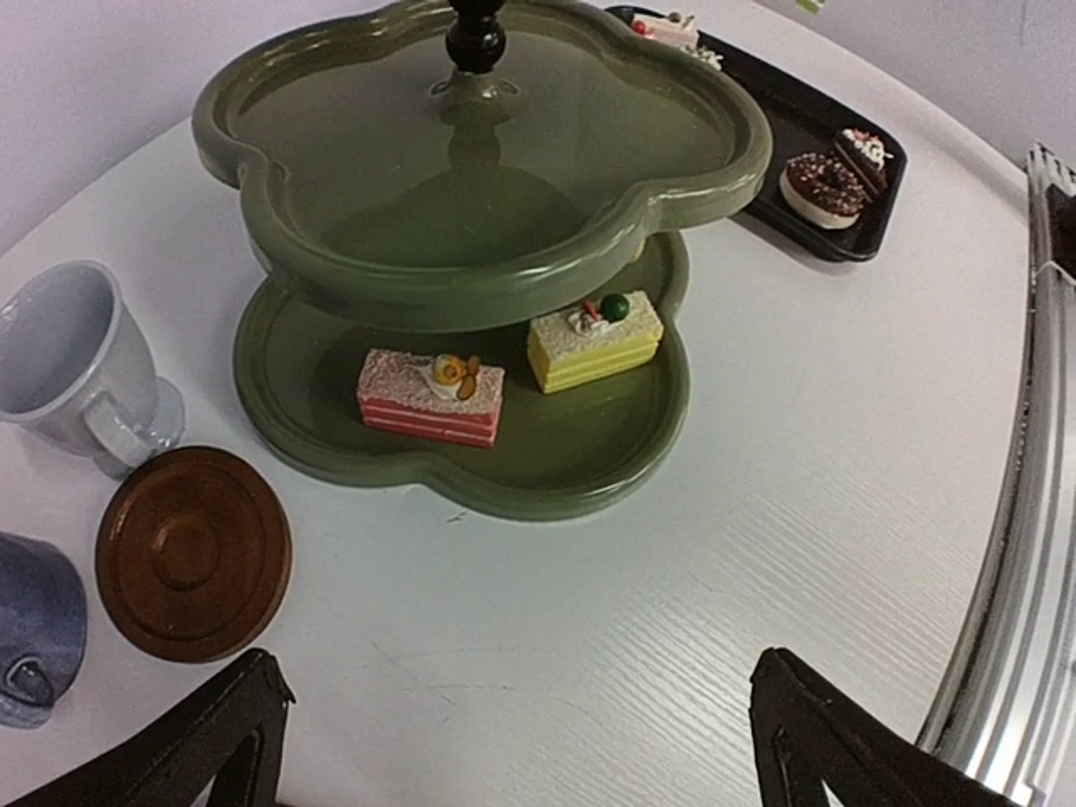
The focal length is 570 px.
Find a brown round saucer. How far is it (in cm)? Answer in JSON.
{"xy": [195, 550], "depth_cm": 24.1}
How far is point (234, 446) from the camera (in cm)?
27.6
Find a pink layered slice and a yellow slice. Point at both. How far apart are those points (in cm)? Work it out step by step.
Pink layered slice: at (429, 395), depth ≈ 25.6 cm
Yellow slice: at (594, 338), depth ≈ 27.8 cm
Difference across the image ≈ 8.2 cm
Depth difference = 27.8 - 25.6 = 2.2 cm
Distance = √(difference across the image² + depth difference²) = √(8.2² + 2.2²) = 8.5 cm
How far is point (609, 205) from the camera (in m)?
0.185
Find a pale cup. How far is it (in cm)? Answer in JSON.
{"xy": [68, 353], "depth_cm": 22.8}
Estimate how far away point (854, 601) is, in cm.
25.5
